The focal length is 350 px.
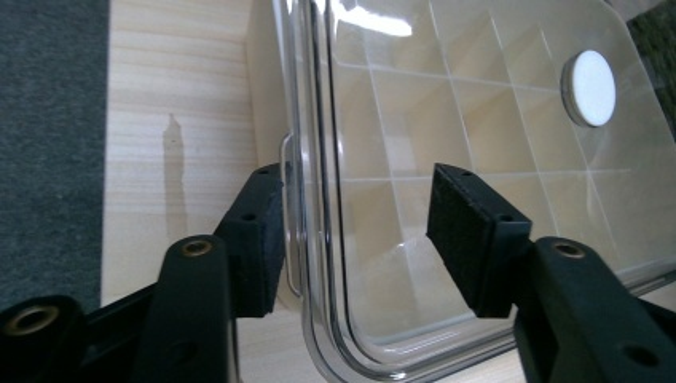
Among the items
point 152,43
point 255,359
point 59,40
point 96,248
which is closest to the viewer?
point 255,359

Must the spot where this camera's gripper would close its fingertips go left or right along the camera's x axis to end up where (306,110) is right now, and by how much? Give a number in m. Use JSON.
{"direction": "left", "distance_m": 0.019}

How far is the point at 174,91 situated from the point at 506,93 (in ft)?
0.70

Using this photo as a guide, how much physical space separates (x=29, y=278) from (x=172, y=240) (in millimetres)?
648

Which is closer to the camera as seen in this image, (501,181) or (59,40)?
(501,181)

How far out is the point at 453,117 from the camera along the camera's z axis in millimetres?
212

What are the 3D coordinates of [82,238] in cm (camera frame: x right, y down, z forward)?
(-48.7, 8.9, 65.3)

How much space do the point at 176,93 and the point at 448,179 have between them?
0.531 ft

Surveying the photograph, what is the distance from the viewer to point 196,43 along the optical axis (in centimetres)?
20.5

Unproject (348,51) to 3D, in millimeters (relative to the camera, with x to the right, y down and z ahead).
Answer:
(6, -80, 197)

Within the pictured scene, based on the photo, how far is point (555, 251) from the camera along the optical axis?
74mm

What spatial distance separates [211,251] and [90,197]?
0.76 m

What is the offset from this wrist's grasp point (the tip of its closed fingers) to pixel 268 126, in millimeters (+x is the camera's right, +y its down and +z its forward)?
(-47, -36, 72)

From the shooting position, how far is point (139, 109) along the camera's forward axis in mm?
182

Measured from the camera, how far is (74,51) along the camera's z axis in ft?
2.39

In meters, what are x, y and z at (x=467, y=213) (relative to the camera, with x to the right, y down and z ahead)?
(0.033, 0.005, 0.087)

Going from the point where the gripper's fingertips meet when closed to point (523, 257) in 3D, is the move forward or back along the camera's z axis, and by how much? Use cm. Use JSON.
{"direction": "back", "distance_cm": 3.2}

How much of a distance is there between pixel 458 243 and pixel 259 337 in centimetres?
12.7

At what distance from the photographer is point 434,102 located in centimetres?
22.6

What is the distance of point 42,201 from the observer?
0.64 metres

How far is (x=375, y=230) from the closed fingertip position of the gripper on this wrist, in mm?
67

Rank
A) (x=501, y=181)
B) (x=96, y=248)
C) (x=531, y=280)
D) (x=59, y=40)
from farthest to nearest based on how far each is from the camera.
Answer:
(x=59, y=40) > (x=96, y=248) > (x=501, y=181) > (x=531, y=280)

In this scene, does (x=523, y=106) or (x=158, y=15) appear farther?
(x=523, y=106)

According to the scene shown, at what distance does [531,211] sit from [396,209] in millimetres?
104

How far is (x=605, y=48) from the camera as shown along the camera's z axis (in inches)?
10.08

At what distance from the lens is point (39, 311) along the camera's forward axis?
0.06 m

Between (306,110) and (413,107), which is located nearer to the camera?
(306,110)
